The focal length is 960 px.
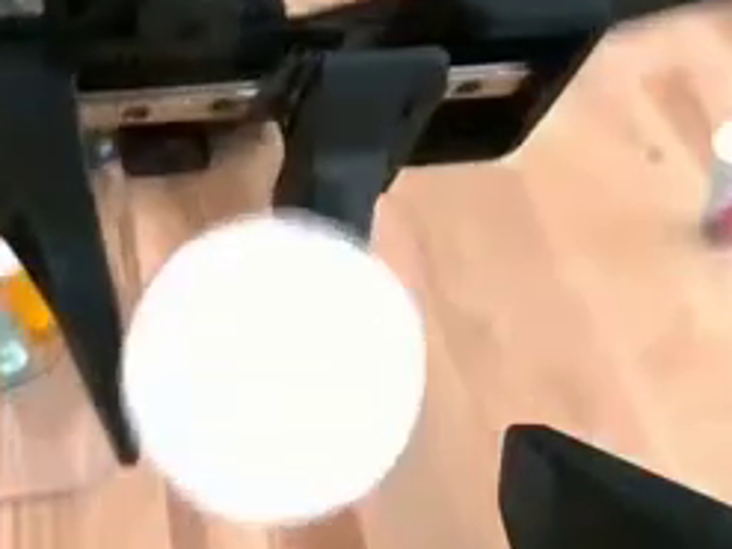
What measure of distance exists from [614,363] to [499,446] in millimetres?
71

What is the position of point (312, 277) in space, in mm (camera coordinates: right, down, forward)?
(-9, 0, 153)

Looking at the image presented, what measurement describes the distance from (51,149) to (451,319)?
345 millimetres

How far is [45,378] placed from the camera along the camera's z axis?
512 millimetres

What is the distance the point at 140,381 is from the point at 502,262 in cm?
41.0

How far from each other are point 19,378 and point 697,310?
1.154ft

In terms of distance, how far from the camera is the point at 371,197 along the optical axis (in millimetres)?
220

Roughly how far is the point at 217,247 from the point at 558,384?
1.172 feet

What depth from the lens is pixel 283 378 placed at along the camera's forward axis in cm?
14.7

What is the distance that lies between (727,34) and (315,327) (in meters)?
0.554

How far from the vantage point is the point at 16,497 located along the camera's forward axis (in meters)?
0.464

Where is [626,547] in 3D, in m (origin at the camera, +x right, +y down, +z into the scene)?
(0.021, 0.023, 0.087)

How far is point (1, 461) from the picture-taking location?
479 millimetres

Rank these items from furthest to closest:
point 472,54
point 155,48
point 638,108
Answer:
point 638,108 > point 472,54 > point 155,48

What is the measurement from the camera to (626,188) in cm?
56.5

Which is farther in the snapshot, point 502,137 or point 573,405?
point 573,405

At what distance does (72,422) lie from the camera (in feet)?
1.611

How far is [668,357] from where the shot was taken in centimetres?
49.2

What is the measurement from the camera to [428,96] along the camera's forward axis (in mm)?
227

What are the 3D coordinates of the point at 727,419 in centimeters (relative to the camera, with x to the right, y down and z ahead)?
(15.7, 6.5, 46.8)

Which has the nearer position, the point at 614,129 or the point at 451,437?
the point at 451,437

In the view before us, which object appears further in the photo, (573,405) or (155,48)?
(573,405)

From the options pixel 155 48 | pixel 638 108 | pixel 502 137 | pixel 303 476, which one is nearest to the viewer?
pixel 303 476
